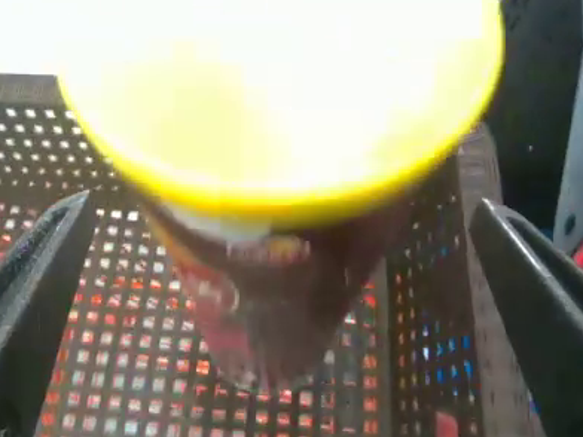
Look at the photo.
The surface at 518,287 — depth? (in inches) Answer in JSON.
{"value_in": 4.4}
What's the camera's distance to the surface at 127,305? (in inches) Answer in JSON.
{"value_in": 10.5}
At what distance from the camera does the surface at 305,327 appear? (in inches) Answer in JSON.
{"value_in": 4.7}
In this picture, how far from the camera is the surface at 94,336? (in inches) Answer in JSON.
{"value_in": 10.1}
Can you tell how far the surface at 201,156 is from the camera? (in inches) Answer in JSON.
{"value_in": 2.6}
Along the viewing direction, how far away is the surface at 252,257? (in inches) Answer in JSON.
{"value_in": 3.2}
